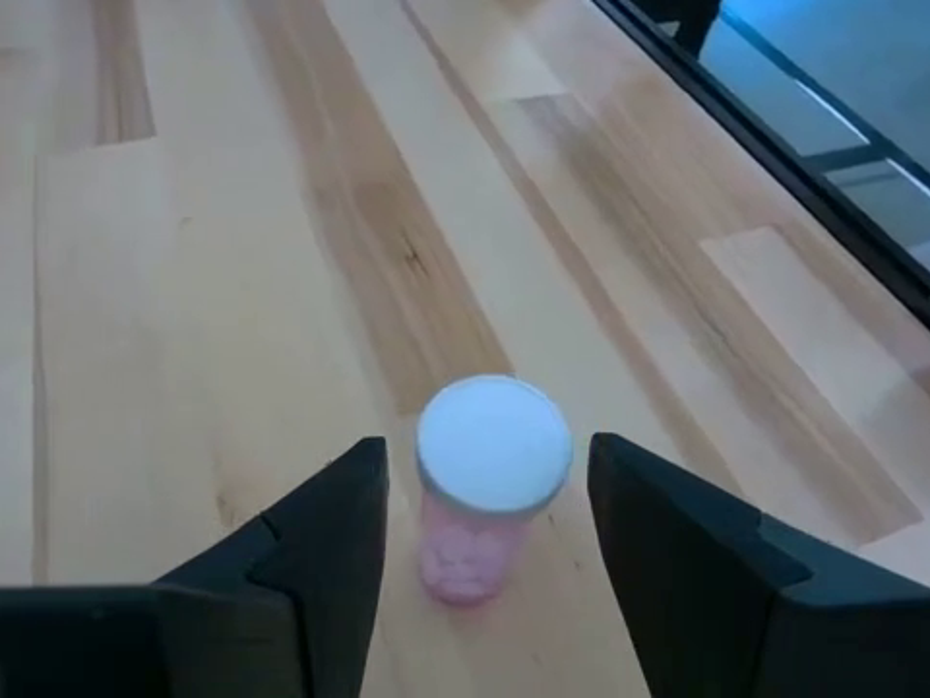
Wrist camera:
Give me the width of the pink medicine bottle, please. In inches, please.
0.9 inches
